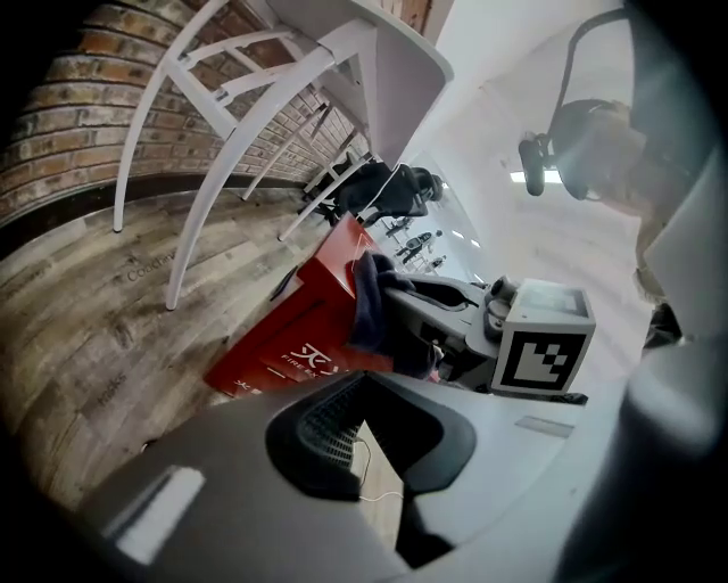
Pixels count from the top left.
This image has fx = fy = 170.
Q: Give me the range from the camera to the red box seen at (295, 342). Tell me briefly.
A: The depth is 212 mm.
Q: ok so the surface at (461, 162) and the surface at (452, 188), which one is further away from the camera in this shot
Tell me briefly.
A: I'd go with the surface at (452, 188).
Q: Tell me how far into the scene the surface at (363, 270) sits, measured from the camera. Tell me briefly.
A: Estimated at 179 mm.
